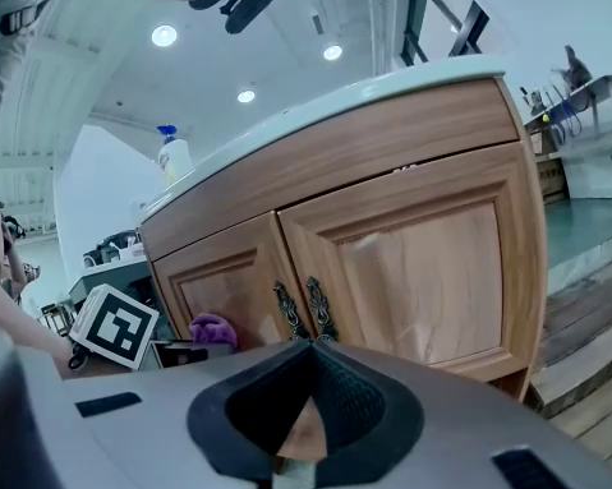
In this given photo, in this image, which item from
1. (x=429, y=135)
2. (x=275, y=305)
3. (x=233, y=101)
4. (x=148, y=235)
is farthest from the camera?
(x=233, y=101)

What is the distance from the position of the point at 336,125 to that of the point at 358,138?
0.086ft

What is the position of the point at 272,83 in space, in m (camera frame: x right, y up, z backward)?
(-0.965, 4.497, -4.505)

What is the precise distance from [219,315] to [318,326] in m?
0.163

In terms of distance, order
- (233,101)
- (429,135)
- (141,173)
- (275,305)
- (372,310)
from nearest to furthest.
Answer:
1. (429,135)
2. (372,310)
3. (275,305)
4. (141,173)
5. (233,101)

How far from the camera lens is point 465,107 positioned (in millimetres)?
134

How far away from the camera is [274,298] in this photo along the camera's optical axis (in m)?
0.231

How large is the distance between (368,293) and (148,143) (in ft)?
19.338

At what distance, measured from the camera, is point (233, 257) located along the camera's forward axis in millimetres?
242

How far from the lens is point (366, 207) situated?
18.0 cm

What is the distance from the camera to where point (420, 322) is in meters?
0.187

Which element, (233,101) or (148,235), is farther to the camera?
(233,101)

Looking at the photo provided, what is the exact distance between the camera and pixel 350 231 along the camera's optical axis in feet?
0.630

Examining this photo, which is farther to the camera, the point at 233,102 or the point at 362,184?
the point at 233,102

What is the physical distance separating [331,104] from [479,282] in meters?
0.244

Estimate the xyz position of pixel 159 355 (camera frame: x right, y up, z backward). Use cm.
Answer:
(-15.9, -11.7, -16.2)

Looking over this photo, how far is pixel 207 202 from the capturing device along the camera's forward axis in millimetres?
240

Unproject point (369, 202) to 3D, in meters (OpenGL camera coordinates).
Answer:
(0.061, 0.041, -0.179)

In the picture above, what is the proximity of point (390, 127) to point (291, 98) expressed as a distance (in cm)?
628.7

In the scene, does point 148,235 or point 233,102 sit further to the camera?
point 233,102

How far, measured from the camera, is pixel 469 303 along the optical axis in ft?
0.547

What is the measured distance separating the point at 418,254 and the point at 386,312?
0.072 m

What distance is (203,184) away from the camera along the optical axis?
23.8 centimetres
